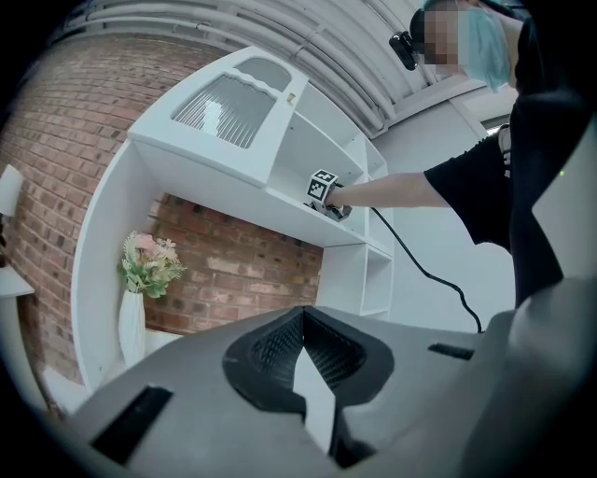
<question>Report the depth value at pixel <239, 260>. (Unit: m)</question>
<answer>0.526 m</answer>
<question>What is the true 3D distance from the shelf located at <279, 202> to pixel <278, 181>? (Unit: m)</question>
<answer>0.313 m</answer>
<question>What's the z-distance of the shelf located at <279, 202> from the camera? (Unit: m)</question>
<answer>0.320 m</answer>
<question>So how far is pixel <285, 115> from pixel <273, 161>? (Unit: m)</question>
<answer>0.180 m</answer>
